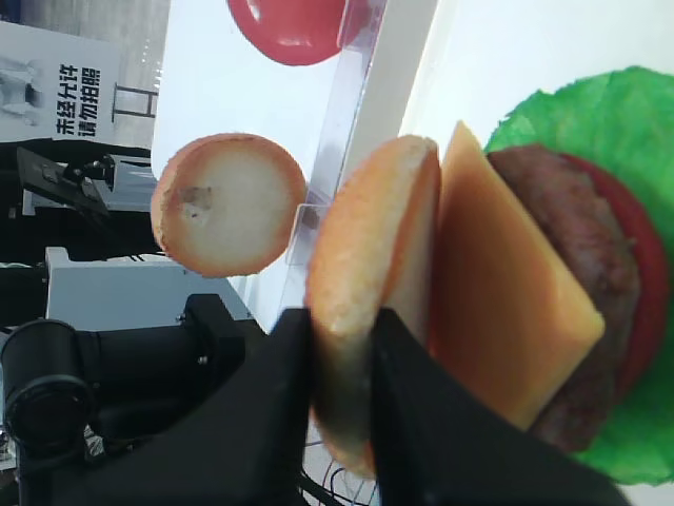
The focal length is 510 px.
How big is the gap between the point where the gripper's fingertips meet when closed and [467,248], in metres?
0.038

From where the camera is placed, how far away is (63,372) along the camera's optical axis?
404mm

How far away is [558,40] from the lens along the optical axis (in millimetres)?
200

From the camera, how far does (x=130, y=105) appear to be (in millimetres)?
2563

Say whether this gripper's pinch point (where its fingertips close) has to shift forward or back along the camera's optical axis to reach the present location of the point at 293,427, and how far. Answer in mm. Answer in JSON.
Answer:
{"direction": "back", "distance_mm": 36}

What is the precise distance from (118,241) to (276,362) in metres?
1.122

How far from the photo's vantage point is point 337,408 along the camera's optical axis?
104 mm

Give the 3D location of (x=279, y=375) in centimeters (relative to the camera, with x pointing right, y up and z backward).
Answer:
(-1.0, -2.3, -8.7)

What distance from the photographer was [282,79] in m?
0.391

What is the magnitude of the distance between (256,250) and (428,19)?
0.557 ft

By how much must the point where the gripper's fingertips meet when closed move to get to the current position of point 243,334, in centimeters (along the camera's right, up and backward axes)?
(-8.9, -6.5, -35.3)

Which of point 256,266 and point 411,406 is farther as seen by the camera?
point 256,266

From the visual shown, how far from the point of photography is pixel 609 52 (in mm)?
184

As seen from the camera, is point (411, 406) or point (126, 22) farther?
point (126, 22)

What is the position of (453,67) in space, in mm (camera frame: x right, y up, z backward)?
(54, 80, -245)

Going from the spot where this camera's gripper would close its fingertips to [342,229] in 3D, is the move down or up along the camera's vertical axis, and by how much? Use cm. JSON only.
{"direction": "up", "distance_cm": 2.7}

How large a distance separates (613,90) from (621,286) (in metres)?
0.072

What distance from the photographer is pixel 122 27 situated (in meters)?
4.031

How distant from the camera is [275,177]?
1.053 feet

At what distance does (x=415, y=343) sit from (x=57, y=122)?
2614 millimetres

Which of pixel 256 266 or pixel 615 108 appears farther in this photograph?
pixel 256 266

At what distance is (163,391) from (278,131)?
9.75 inches

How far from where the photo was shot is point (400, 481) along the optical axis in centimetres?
7.5

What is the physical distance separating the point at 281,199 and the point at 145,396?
0.236 metres

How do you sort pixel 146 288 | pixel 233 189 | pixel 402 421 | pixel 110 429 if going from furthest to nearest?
pixel 146 288 → pixel 110 429 → pixel 233 189 → pixel 402 421

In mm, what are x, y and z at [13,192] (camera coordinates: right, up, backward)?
(-670, 90, -1063)

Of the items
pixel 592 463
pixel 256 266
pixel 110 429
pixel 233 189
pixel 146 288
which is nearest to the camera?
pixel 592 463
